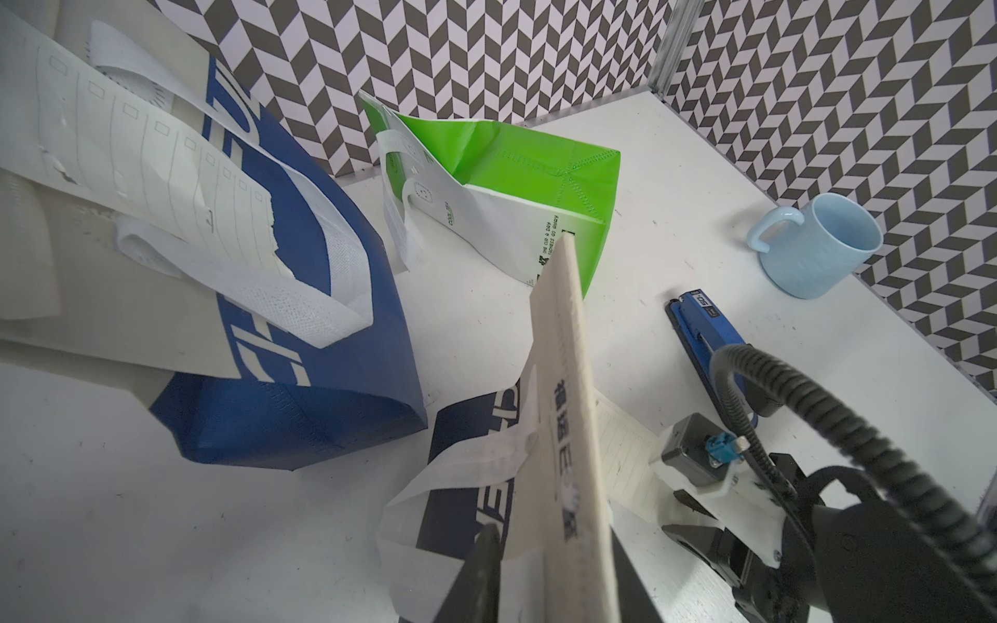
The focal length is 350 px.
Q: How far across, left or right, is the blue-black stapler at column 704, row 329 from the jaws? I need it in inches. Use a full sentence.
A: The lateral shift required before the jaws line up with the blue-black stapler at column 704, row 329 is 7.5 in right.
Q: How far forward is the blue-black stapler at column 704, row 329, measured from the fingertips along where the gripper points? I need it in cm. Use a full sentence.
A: The approach-axis offset between the TCP and the blue-black stapler at column 704, row 329 is 27.9 cm.
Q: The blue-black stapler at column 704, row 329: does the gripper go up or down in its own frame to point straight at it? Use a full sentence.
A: In the gripper's frame, pointing straight at the blue-black stapler at column 704, row 329 requires the gripper to move down.
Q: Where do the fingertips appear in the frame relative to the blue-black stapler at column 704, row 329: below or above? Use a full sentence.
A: The fingertips appear below the blue-black stapler at column 704, row 329 in the frame.
